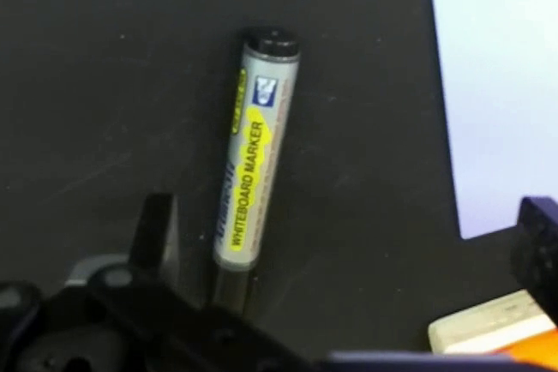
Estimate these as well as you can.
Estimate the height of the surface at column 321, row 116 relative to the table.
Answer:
roughly 0 millimetres
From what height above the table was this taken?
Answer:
roughly 206 millimetres
